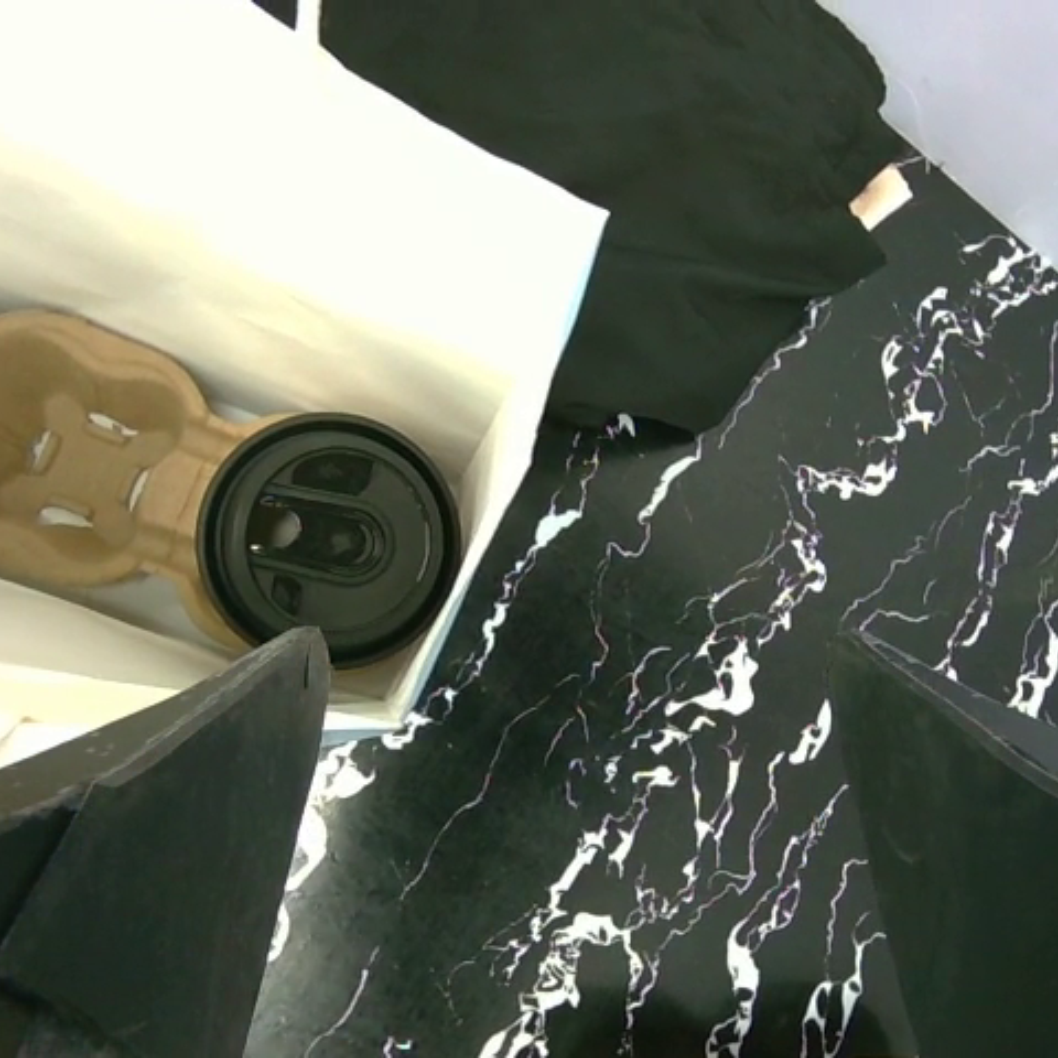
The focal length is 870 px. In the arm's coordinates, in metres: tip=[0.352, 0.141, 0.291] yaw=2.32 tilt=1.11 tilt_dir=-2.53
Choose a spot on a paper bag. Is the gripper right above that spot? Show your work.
Paper bag: at (206, 199)
Spot straight below the gripper: (429, 702)
Gap right in the image ≈ -0.084 m
Gap up in the image ≈ 0.133 m
Image right, in the arm's axes = (cos(yaw), sin(yaw)) = (cos(2.32), sin(2.32)) = (-0.681, 0.732)
Image up, in the arm's axes = (-sin(yaw), cos(yaw)) = (-0.732, -0.681)
Move = gap right · image right + gap up · image up = -0.084 · (-0.681, 0.732) + 0.133 · (-0.732, -0.681) = (-0.040, -0.152) m
Goal = tip + move = (0.352, 0.141) + (-0.040, -0.152) = (0.312, -0.011) m
Length of the move = √((-0.040)² + (-0.152)²) = 0.157 m
Lined up (within 0.02 m)? 0.157 ≥ 0.02, so no
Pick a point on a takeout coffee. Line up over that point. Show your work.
Takeout coffee: at (329, 536)
Spot straight below the gripper: (429, 702)
Gap right in the image ≈ -0.047 m
Gap up in the image ≈ 0.051 m
Image right, in the arm's axes = (cos(yaw), sin(yaw)) = (cos(2.32), sin(2.32)) = (-0.681, 0.732)
Image up, in the arm's axes = (-sin(yaw), cos(yaw)) = (-0.732, -0.681)
Move = gap right · image right + gap up · image up = -0.047 · (-0.681, 0.732) + 0.051 · (-0.732, -0.681) = (-0.005, -0.069) m
Goal = tip + move = (0.352, 0.141) + (-0.005, -0.069) = (0.347, 0.072) m
Length of the move = √((-0.005)² + (-0.069)²) = 0.069 m
Lined up before the move (within 0.02 m)? 0.069 ≥ 0.02, so no
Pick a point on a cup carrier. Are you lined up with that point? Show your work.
Cup carrier: at (27, 441)
Spot straight below the gripper: (429, 702)
Gap right in the image ≈ -0.182 m
Gap up in the image ≈ 0.112 m
Image right, in the arm's axes = (cos(yaw), sin(yaw)) = (cos(2.32), sin(2.32)) = (-0.681, 0.732)
Image up, in the arm's axes = (-sin(yaw), cos(yaw)) = (-0.732, -0.681)
Move = gap right · image right + gap up · image up = -0.182 · (-0.681, 0.732) + 0.112 · (-0.732, -0.681) = (0.042, -0.209) m
Goal = tip + move = (0.352, 0.141) + (0.042, -0.209) = (0.394, -0.068) m
Length of the move = √(0.042² + (-0.209)²) = 0.213 m
Lined up (within 0.02 m)? 0.213 ≥ 0.02, so no
